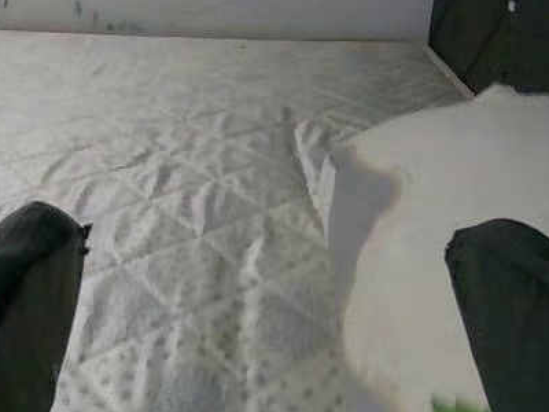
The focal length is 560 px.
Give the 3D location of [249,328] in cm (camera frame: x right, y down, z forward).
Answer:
(-2.3, 10.8, 48.7)

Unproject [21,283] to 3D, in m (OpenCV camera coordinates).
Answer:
(-0.033, 0.010, 0.069)

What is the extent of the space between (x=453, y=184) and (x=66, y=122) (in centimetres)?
65.3

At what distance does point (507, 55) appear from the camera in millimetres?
897

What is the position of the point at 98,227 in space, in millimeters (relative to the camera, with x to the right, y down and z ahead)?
(-196, 23, 602)

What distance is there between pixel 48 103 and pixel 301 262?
1.934 feet

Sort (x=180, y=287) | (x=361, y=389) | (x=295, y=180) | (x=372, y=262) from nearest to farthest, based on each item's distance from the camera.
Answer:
(x=361, y=389) → (x=372, y=262) → (x=180, y=287) → (x=295, y=180)

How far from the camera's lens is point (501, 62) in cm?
91.7

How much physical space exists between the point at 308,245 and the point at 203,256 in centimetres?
11.5

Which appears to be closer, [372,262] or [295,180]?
[372,262]

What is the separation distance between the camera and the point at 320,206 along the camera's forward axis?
0.635 metres

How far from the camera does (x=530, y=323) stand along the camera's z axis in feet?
0.265

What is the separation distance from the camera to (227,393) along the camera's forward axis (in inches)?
16.64

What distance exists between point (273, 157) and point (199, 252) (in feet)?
0.832

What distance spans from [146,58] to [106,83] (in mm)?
183

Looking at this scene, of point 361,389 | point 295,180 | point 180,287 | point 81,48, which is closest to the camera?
point 361,389

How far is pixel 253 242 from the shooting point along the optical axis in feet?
1.977

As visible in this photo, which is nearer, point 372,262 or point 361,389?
point 361,389

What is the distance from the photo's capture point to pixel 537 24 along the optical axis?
2.658 ft

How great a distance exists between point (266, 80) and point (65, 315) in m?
1.026

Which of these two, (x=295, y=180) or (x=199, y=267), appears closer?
(x=199, y=267)

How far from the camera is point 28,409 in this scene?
0.072 metres

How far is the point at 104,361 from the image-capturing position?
0.435m
